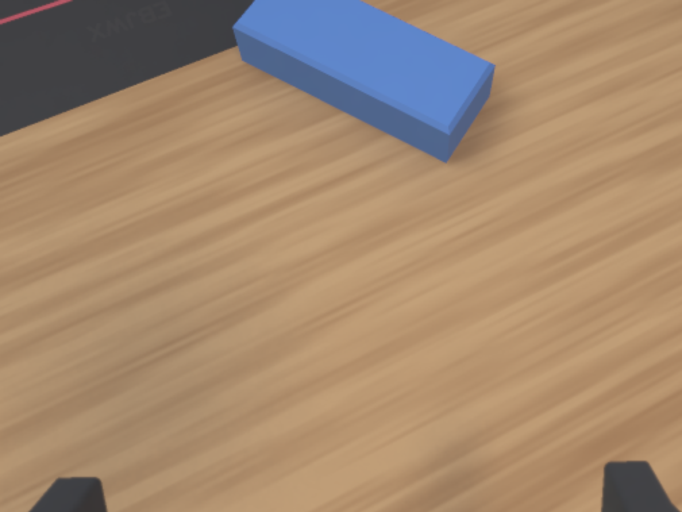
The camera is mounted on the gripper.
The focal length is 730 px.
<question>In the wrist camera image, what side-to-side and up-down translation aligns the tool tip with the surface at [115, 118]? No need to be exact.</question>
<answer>Move the gripper 8 cm to the left and 4 cm up.</answer>
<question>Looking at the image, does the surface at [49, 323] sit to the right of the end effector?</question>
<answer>no</answer>
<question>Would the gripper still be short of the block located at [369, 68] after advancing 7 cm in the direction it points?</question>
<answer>yes</answer>
